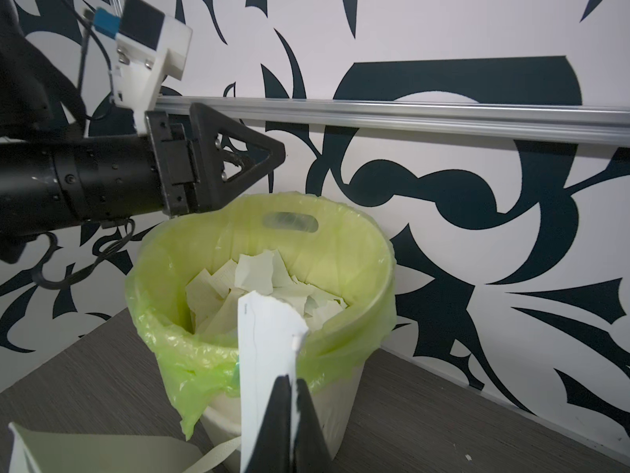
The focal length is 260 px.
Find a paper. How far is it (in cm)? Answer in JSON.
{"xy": [254, 271], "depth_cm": 39.9}
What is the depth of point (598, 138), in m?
0.264
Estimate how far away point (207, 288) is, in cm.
36.9
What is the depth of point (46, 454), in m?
0.165
